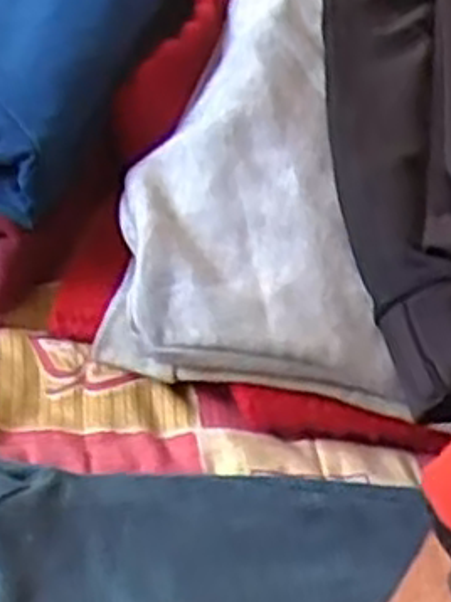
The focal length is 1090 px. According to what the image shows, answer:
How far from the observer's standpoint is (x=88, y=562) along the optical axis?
45.7cm

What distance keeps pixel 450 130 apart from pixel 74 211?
20.3 cm

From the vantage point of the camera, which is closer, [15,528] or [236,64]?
[15,528]

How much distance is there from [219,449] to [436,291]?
12.5 cm

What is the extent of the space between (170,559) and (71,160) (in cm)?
22.4

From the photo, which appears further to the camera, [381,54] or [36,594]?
[381,54]

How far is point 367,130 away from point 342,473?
17.7 centimetres

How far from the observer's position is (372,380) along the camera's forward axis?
50.2 cm

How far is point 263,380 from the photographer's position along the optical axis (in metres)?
0.511

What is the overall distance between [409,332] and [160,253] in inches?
4.68

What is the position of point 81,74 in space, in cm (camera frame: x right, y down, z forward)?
(-7.6, -11.9, 57.7)

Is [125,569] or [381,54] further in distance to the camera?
[381,54]

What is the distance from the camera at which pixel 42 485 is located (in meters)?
0.481

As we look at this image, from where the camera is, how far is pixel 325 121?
59.4cm

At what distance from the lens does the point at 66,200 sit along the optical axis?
587mm

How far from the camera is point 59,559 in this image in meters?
0.455

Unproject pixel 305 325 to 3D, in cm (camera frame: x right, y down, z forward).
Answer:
(3.6, 1.1, 50.0)

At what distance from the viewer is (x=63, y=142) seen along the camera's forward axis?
22.09 inches

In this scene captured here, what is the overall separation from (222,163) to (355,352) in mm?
128

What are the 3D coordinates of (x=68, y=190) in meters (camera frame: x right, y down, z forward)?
(-0.085, -0.059, 0.585)

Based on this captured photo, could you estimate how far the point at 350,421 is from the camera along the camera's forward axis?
525 millimetres
